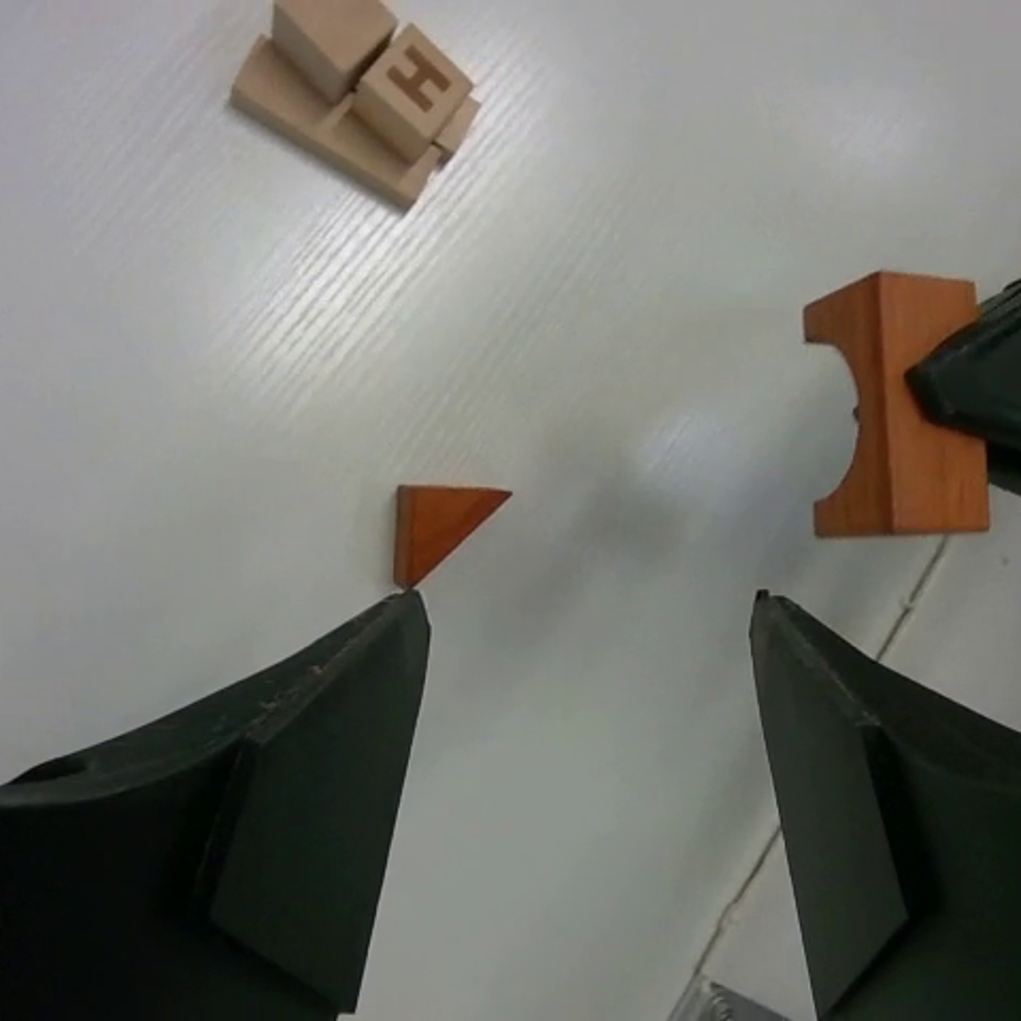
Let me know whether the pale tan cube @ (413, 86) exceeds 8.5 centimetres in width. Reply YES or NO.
NO
